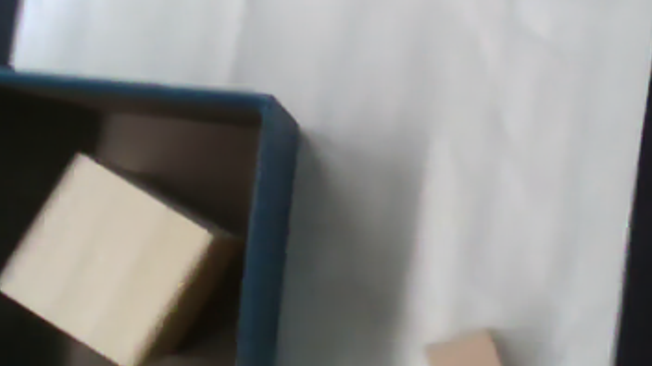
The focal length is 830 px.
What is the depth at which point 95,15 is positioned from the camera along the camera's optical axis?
1.345 feet

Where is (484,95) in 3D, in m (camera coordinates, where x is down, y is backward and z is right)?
(-0.041, -0.384, 0.073)

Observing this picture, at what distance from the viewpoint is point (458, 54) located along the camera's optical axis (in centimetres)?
38.8

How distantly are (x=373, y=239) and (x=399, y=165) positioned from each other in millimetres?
36

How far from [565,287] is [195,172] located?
178mm

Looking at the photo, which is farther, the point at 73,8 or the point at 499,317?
the point at 73,8

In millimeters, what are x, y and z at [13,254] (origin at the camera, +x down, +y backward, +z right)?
(32, -400, -139)

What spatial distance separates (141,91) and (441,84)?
134 mm

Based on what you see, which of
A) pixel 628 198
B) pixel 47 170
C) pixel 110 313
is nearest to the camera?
pixel 110 313

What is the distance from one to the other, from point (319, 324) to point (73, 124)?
14.5 cm

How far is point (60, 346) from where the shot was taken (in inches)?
15.56

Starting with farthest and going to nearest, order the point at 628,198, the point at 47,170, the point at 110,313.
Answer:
the point at 47,170 > the point at 628,198 > the point at 110,313

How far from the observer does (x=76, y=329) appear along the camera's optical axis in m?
0.336

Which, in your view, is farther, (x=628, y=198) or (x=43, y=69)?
(x=43, y=69)

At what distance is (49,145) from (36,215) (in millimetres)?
32

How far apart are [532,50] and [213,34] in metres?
0.149

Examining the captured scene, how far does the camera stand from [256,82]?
0.398 metres

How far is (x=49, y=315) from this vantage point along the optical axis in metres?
0.338

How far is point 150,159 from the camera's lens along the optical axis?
399 mm

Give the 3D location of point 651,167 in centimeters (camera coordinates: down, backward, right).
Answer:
(-0.7, -37.2, 15.0)

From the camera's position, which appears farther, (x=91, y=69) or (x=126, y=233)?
(x=91, y=69)

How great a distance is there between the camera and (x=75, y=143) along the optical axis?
40.3 cm

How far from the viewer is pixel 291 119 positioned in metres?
0.370
